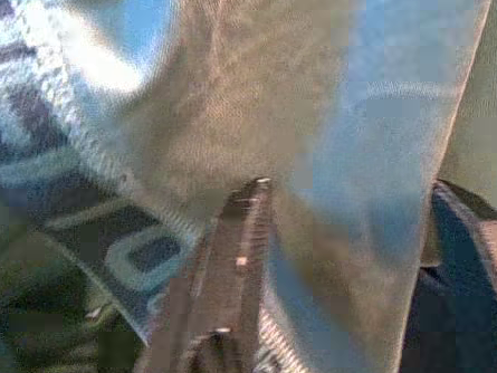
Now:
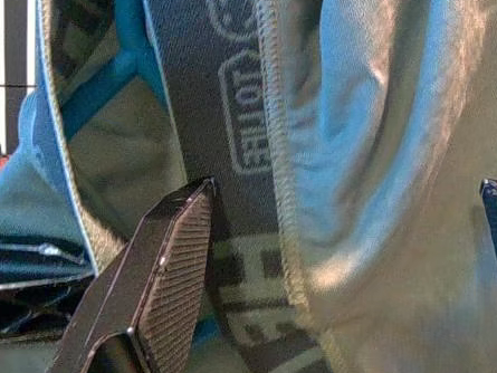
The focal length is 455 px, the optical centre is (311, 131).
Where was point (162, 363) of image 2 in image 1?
on the gripper
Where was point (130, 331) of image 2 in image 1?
on the gripper
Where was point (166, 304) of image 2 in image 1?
on the gripper
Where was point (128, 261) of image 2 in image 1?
on the gripper
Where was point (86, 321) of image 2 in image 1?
on the gripper
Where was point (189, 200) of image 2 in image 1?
on the gripper
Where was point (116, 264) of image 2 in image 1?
on the gripper
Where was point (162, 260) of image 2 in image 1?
on the gripper
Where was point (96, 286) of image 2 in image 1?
on the gripper
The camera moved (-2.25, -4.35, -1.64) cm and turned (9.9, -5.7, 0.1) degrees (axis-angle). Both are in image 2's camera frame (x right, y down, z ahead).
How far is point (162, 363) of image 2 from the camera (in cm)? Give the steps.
Match in image 1: it moves with the camera, so can't triangulate
Estimated depth ≈ 7.2 cm
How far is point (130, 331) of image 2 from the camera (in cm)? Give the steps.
Match in image 1: it moves with the camera, so can't triangulate
Estimated depth ≈ 6.7 cm
